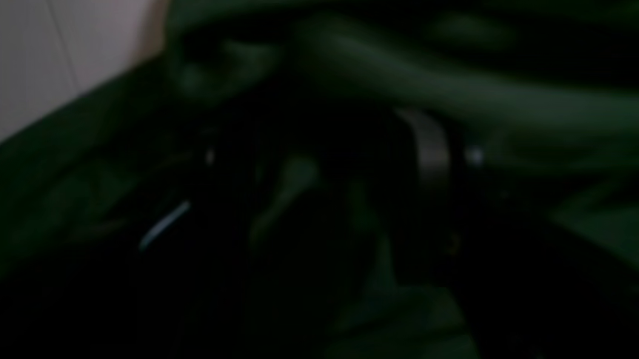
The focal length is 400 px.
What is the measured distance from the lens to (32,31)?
168mm

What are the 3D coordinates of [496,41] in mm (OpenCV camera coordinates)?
(68, -53, 151)

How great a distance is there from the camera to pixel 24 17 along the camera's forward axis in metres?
0.17

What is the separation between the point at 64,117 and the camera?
15.6cm

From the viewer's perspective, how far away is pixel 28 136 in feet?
0.51

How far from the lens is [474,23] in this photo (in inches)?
5.98

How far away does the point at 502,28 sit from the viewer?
0.500 feet

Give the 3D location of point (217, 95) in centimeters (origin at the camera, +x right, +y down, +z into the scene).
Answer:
(-3.6, -3.0, 14.4)

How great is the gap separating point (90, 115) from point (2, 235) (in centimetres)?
5.2

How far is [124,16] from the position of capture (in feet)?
0.54

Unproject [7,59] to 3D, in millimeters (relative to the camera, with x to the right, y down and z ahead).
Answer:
(-127, -49, 167)

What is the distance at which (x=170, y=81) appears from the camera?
0.483 feet

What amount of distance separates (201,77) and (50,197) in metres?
0.07

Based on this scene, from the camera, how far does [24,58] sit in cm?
16.6
